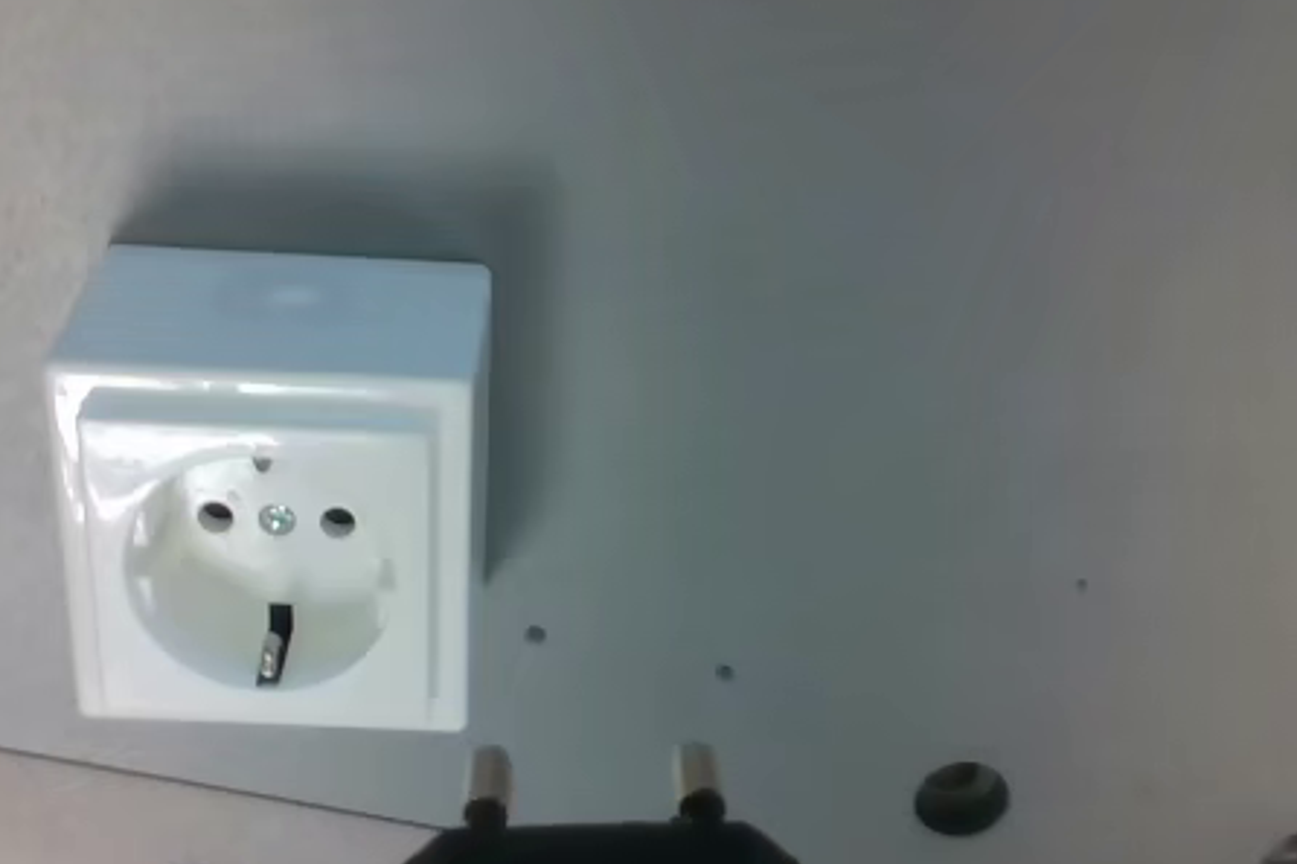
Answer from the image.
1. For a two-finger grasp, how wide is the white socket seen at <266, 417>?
6.1 centimeters
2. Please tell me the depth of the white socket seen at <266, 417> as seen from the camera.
25.1 centimeters
